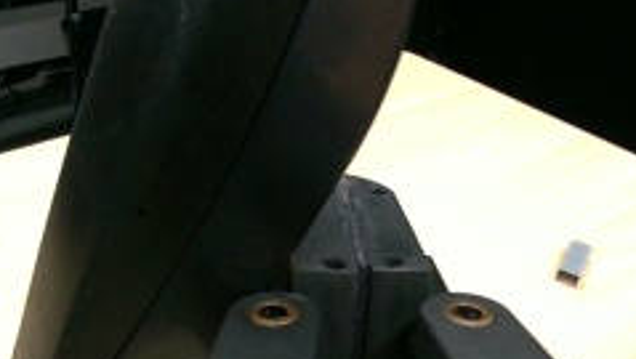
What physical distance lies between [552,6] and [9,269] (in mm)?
1109

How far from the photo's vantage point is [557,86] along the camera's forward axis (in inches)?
47.35

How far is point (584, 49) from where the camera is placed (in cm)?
113.7

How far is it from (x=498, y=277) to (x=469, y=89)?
0.281m

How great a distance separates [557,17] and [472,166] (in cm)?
83.6

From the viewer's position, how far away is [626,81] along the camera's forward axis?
1.087 meters

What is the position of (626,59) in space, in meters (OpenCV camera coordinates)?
(0.556, -0.214, 1.078)

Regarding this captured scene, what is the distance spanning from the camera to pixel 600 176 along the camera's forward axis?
453 mm

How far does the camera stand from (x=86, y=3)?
1275 millimetres

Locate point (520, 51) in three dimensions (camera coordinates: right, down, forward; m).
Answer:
(0.422, -0.265, 1.248)

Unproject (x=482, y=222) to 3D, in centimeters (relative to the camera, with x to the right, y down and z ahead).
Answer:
(11.3, 3.0, 40.0)

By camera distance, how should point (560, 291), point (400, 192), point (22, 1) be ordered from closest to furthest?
1. point (560, 291)
2. point (400, 192)
3. point (22, 1)

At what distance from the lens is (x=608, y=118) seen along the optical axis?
113.7cm

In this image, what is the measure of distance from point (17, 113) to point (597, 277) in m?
1.795

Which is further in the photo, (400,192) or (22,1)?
(22,1)

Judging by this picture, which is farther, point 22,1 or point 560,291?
point 22,1

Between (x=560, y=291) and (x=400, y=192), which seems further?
(x=400, y=192)

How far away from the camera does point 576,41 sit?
114.5cm

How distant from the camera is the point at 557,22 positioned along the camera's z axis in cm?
116.5

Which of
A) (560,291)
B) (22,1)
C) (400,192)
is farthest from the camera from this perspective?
(22,1)

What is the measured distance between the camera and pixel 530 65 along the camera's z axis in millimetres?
1236

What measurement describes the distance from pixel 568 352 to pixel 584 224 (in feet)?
0.404

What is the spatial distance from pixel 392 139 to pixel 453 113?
8.2 centimetres
